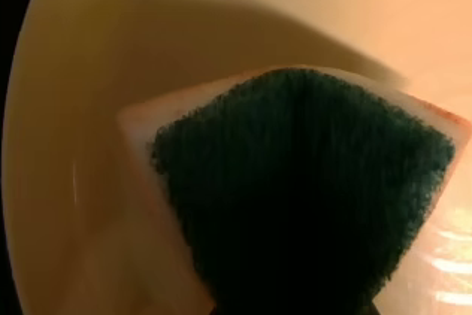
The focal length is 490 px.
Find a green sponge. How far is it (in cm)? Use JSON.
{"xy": [299, 166], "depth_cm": 7.2}
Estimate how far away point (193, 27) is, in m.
0.099
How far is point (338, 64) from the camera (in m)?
0.101
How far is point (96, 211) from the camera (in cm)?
9.7
